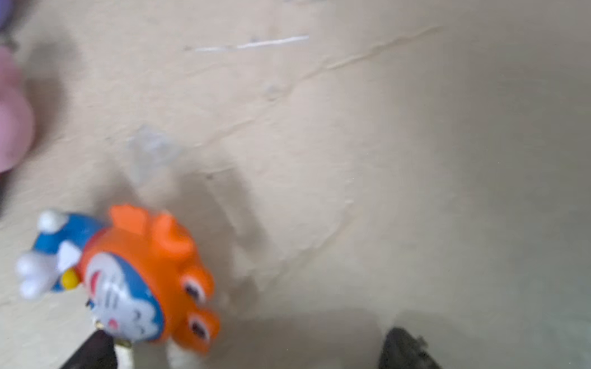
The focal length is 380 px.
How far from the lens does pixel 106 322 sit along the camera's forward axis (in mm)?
85

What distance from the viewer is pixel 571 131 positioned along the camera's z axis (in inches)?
4.48

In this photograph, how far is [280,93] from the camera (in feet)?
0.38

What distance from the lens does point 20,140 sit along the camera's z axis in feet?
0.33

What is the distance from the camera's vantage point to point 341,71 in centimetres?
11.6

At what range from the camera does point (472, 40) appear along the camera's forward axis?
0.382 ft

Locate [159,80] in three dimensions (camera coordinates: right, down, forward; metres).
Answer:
(-0.044, -0.031, 0.115)

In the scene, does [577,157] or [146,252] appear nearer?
[146,252]

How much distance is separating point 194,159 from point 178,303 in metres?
0.04

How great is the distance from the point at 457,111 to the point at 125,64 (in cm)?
10.3

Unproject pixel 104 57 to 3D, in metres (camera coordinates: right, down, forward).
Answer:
(-0.064, -0.040, 0.116)

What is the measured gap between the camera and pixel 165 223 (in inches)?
3.43

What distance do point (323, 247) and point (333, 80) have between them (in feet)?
0.15

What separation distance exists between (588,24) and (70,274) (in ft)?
0.51

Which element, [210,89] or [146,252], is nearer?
[146,252]

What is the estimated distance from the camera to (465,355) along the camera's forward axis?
10.8 centimetres

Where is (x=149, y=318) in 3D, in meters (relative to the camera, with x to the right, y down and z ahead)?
(-0.033, 0.028, 0.084)

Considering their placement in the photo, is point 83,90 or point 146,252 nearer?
point 146,252

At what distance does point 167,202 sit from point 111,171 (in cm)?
2.1

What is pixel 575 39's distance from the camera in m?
0.12

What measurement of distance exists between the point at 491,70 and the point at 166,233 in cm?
10.1
